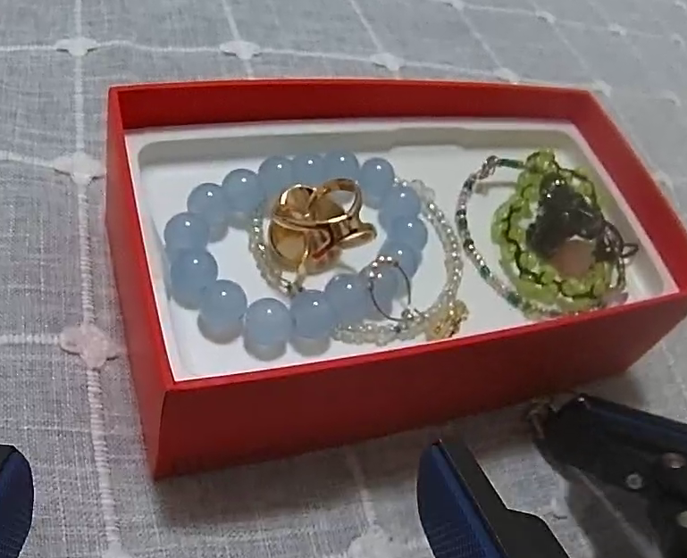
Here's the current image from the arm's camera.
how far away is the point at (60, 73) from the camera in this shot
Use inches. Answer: 9.1 inches
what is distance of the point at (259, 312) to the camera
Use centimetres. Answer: 14.6 centimetres
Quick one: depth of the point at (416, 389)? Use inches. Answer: 6.1 inches
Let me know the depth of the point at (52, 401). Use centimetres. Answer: 15.5 centimetres
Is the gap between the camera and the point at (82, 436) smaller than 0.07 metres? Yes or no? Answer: No
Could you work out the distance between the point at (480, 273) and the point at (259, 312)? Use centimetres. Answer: 7.1 centimetres
